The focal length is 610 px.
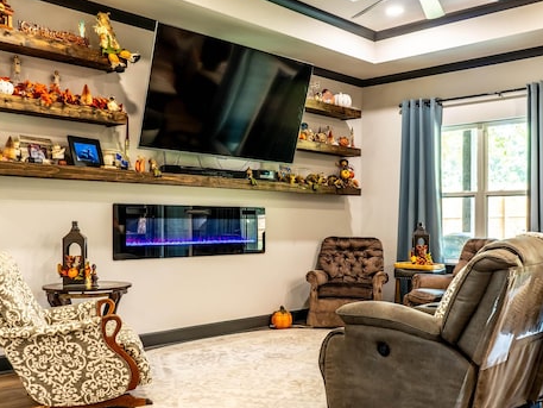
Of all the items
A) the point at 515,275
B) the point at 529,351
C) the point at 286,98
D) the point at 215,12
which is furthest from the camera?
the point at 286,98

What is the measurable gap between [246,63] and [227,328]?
248cm

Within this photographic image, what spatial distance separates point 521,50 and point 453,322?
425 cm

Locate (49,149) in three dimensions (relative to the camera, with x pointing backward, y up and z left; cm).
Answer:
(-449, 40, 163)

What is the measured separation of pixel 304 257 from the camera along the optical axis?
664 cm

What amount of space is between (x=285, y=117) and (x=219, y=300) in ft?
6.28

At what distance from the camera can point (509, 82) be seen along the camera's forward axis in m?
6.14

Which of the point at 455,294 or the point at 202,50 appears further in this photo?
the point at 202,50

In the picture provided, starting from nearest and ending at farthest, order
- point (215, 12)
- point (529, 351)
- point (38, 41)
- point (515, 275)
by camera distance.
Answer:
point (515, 275)
point (529, 351)
point (38, 41)
point (215, 12)

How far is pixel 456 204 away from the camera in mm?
6572

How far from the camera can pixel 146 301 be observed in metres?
5.13

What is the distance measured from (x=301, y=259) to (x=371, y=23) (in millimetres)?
2577

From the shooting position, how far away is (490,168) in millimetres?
6316

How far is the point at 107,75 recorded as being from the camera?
495 cm

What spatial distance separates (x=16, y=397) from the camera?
366cm

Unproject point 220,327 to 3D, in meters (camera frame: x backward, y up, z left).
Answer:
(-5.68, -1.17, 0.48)

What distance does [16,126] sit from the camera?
442 centimetres

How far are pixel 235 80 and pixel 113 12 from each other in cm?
119

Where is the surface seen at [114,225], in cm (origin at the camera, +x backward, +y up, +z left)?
(-493, -17, 127)

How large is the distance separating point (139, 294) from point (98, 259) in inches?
19.4

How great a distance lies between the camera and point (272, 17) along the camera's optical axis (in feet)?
18.0

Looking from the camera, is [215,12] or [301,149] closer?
[215,12]

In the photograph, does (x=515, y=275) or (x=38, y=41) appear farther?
(x=38, y=41)
